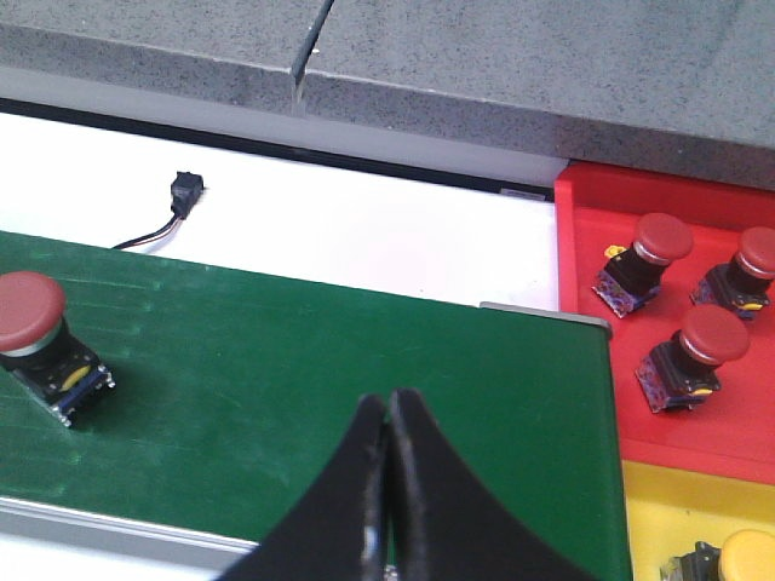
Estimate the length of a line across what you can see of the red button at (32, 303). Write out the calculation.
Actual size ~ 3.2 cm
Edges: (32, 272), (32, 344)
Apparent size = 344 - 272 = 72 px
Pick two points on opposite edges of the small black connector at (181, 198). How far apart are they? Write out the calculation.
Actual size ~ 3.5 cm
Edges: (174, 213), (193, 175)
Apparent size = sqrt((193 - 174)**2 + (213 - 175)**2) = 42 px
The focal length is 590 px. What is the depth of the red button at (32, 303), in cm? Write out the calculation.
Distance from the camera = focal length * actual size / apparent size = 590 * 3.2 / 72 = 26.2 cm
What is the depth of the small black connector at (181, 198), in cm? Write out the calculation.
Distance from the camera = focal length * actual size / apparent size = 590 * 3.5 / 42 = 49.2 cm
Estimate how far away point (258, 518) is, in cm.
27.3
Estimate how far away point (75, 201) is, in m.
0.474
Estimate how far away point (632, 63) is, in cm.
48.5
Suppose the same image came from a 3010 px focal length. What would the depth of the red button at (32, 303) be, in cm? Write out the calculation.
Distance from the camera = focal length * actual size / apparent size = 3010 * 3.2 / 72 = 133.8 cm
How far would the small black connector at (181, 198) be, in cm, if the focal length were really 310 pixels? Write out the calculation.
Distance from the camera = focal length * actual size / apparent size = 310 * 3.5 / 42 = 25.8 cm
